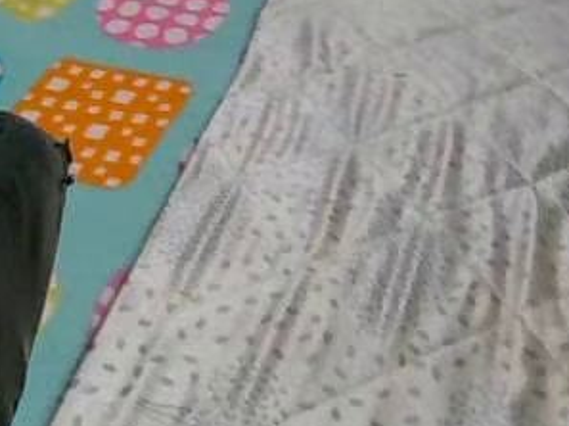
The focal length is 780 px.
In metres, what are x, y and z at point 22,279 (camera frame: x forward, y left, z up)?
(0.085, 0.028, -0.007)

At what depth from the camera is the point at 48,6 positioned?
734mm

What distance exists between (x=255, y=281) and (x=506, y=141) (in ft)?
0.799

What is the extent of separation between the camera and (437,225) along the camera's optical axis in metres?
0.566

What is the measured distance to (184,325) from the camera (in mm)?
501

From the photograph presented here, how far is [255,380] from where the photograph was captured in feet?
1.566

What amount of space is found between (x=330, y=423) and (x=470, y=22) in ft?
1.435

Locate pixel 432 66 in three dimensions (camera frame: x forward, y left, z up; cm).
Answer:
(69.2, -13.0, 13.0)

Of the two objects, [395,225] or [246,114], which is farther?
[246,114]

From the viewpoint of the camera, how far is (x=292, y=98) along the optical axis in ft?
2.155

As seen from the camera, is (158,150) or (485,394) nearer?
(485,394)

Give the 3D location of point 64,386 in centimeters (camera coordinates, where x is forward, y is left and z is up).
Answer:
(46.8, 12.9, -10.0)

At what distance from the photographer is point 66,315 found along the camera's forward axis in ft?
1.637

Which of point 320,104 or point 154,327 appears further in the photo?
point 320,104

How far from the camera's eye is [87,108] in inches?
25.07

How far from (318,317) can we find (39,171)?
426 millimetres

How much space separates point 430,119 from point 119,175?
254mm

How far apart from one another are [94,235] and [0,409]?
475 mm

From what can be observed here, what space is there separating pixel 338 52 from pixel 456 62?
0.106 metres

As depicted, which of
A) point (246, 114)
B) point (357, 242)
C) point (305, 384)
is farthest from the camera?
point (246, 114)

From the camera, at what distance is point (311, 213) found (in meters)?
0.568

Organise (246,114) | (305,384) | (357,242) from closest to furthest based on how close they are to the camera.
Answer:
(305,384) < (357,242) < (246,114)

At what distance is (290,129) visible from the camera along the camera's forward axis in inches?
24.79
